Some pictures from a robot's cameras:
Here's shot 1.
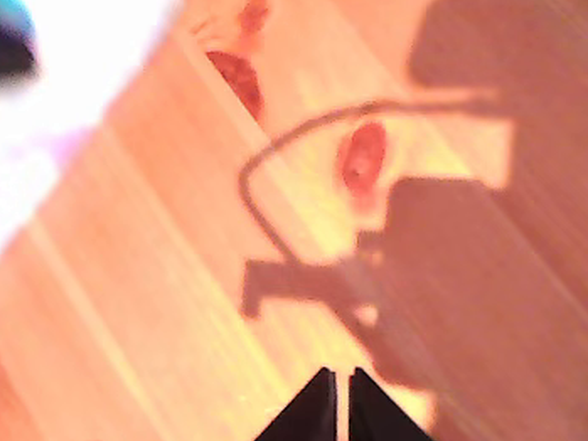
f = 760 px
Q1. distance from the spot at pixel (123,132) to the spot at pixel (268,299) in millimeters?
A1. 88 mm

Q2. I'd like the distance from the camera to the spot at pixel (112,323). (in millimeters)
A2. 294 mm

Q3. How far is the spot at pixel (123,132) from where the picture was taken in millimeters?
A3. 298 mm

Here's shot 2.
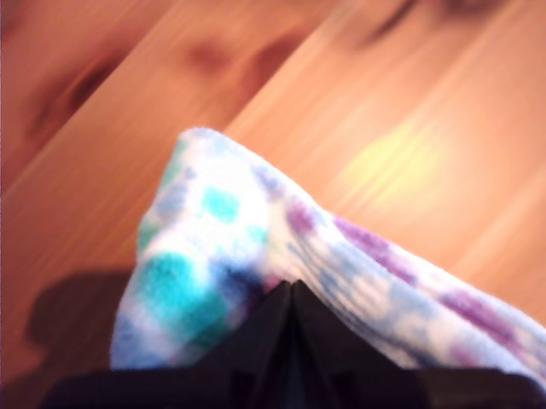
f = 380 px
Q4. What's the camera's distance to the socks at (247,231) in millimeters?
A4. 127 mm

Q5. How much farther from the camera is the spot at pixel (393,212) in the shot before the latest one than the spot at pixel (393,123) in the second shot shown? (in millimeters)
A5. 118 mm

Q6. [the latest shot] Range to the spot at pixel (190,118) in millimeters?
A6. 141 mm

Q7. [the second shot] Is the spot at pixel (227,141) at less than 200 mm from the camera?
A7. Yes

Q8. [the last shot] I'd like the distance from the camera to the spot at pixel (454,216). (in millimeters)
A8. 135 mm

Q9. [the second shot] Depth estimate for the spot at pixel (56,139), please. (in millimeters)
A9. 144 mm

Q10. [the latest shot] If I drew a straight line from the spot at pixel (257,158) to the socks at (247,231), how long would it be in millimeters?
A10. 27 mm

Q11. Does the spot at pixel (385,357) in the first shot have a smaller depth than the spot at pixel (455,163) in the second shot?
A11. No

